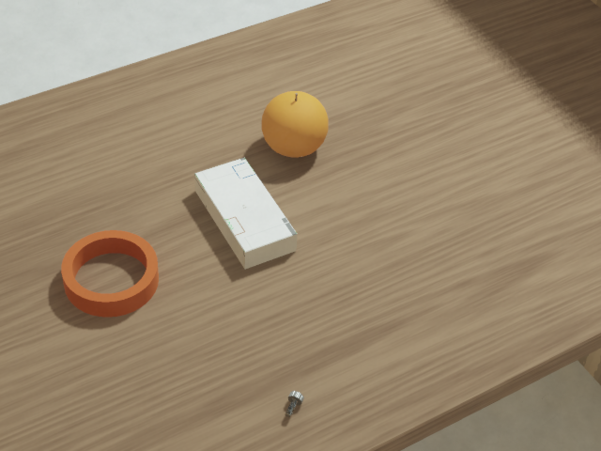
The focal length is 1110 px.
Operator: How far apart are the bolt at (294, 401) and the spot at pixel (359, 414) in real space, point to point?
A: 16.8cm
B: 3.8cm
C: 6.3cm
D: 10.3cm
Robot: C
Operator: I need to know: is the spot at pixel (300, 122) over 200cm from the camera?
A: Yes
B: No
Robot: B
Operator: Tell me the distance from the viewpoint to the box at (245, 212).
A: 425.9cm
B: 225.2cm
C: 119.1cm
D: 62.9cm
Robot: C
Operator: I want to know how far the spot at pixel (223, 212) is from the box at (245, 212).
A: 2.3cm
B: 1.3cm
Robot: A
Operator: From where the camera is, is the spot at pixel (203, 212) the more distant one compared to the bolt at (294, 401)?
A: Yes
B: No
Robot: A
